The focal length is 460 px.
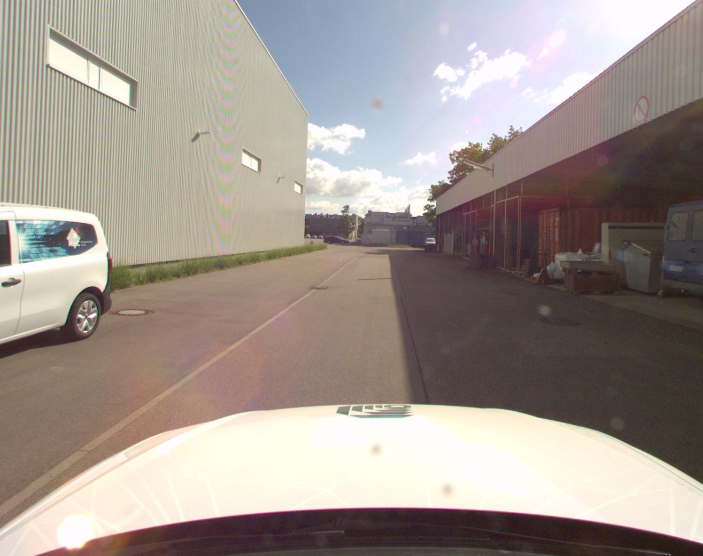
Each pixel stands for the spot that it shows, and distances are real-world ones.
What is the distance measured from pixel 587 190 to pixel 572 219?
1645 cm

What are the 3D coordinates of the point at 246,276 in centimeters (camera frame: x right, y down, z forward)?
(-378, -10, 1676)

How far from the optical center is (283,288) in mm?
13910

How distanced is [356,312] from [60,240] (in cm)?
525

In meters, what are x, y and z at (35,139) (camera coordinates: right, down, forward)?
(-8.02, -3.50, 11.58)

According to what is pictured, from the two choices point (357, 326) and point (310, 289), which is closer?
point (357, 326)

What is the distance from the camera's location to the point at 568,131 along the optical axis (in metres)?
12.9

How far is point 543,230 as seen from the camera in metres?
17.6

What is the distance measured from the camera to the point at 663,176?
72.5 ft

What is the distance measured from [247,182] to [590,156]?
1962 cm

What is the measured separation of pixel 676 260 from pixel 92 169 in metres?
15.8

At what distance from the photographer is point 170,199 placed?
62.0 ft

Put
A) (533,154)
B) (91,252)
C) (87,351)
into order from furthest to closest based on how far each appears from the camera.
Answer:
(533,154)
(91,252)
(87,351)

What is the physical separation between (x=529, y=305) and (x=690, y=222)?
12.2ft

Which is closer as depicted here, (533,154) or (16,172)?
(16,172)

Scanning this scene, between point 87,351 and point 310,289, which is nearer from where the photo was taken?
point 87,351

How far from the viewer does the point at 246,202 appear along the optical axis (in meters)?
28.9

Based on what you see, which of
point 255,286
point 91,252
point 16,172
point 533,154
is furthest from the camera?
point 533,154

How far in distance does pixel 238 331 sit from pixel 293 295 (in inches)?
184

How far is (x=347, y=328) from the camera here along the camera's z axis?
775cm

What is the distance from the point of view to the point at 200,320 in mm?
8445

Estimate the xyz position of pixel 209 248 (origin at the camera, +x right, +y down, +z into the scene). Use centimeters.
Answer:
(-718, -153, 2337)

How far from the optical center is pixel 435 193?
181 ft
